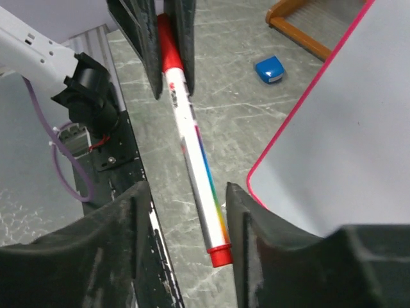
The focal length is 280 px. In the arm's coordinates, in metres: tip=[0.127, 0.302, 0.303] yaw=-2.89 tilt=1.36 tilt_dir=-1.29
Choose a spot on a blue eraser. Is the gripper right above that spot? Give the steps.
Blue eraser: pixel (270, 69)
Going straight down, the gripper lands at: (188, 187)
Error right in the picture ≈ 0.098 m
Error up in the picture ≈ 0.332 m
Picture right, in the arm's axes = (cos(yaw), sin(yaw)) = (cos(-2.89), sin(-2.89)) = (-0.969, -0.249)
Picture up, in the arm's axes = (-sin(yaw), cos(yaw)) = (0.249, -0.969)
Move = error right * picture right + error up * picture up = 0.098 * (-0.969, -0.249) + 0.332 * (0.249, -0.969) = (-0.012, -0.346) m
Target = tip + move = (0.127, 0.302) + (-0.012, -0.346) = (0.115, -0.044) m
Distance to move = sqrt((-0.012)^2 + (-0.346)^2) = 0.346 m
Lined up (within 0.02 m)? 0.346 >= 0.02, so no
